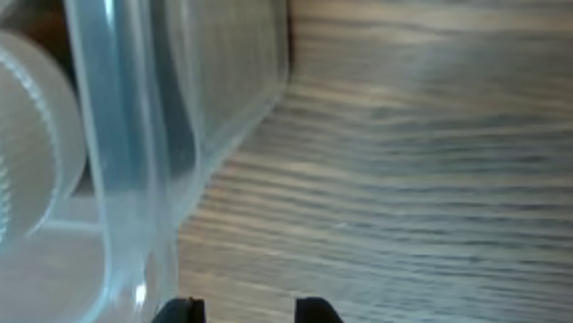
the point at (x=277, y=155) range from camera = 19cm
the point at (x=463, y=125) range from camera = 17cm
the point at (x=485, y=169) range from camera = 17cm
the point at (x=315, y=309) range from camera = 9cm
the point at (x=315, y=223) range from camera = 19cm
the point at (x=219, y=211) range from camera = 20cm
